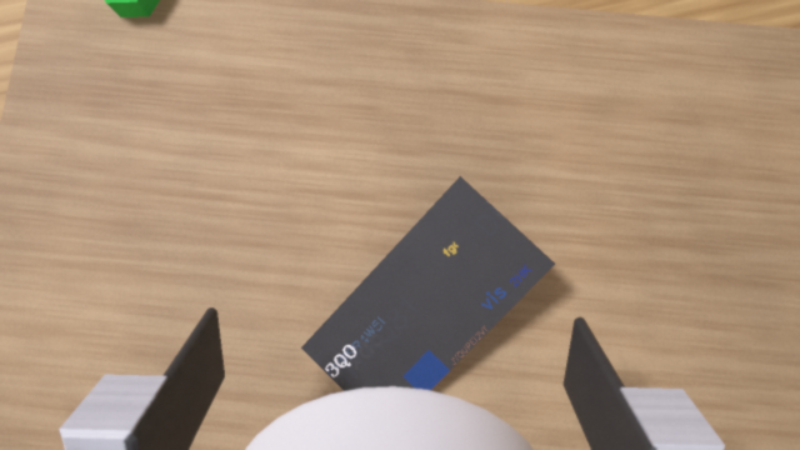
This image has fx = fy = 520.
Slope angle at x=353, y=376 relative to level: 14 degrees
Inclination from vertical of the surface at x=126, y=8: 2 degrees
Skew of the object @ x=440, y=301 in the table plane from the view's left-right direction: 46 degrees
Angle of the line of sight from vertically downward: 8 degrees
